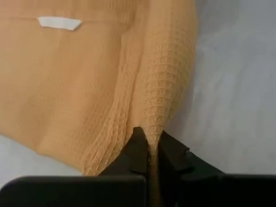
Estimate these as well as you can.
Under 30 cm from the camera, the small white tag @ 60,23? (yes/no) yes
